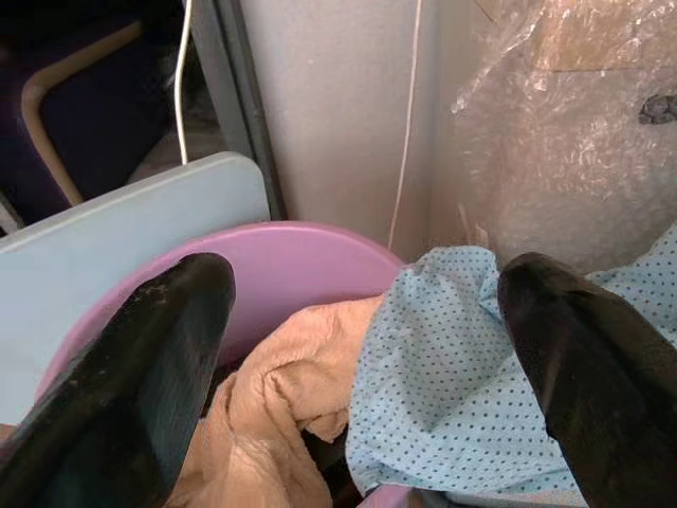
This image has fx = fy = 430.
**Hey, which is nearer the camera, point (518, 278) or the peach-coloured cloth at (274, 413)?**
Point (518, 278) is closer.

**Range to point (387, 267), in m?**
Estimated at 0.403 meters.

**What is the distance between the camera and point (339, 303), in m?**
Estimated at 0.441 meters.

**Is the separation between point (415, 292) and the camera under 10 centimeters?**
no

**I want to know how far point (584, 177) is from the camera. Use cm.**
That's 26.9 centimeters.

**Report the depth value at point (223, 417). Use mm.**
Depth: 374 millimeters.

